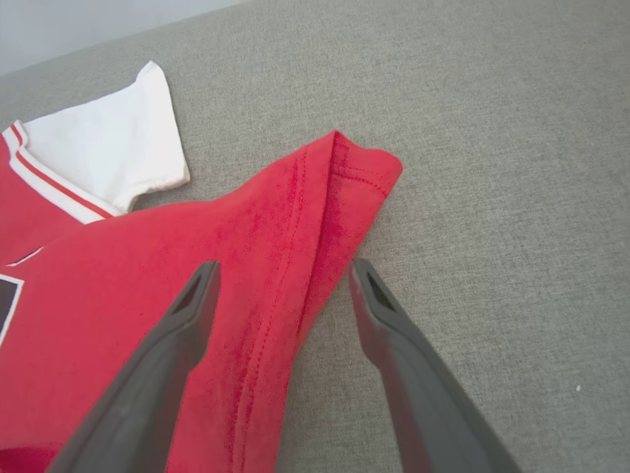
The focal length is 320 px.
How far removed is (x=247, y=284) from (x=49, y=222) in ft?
0.453

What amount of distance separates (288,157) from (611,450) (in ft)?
0.618

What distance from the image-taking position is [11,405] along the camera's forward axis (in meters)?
0.134

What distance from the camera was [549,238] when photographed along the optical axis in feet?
0.521

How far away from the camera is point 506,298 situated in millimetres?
149

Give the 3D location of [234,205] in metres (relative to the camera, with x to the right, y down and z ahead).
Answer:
(-0.040, -0.015, 0.159)

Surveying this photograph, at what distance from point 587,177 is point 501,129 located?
0.050m

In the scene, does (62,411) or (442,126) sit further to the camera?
(442,126)

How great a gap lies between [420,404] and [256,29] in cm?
30.4

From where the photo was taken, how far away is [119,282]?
0.151 m

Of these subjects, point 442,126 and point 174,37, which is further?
point 174,37

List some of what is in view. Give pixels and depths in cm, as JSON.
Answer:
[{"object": "jersey", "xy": [105, 296], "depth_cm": 15.0}]

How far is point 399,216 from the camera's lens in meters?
0.171

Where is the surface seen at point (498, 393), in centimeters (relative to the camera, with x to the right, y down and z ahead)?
(7.8, 6.7, 13.3)

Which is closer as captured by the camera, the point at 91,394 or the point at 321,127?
the point at 91,394

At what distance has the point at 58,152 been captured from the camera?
214 millimetres

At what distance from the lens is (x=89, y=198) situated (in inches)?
7.32

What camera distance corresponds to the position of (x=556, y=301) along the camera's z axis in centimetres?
14.6
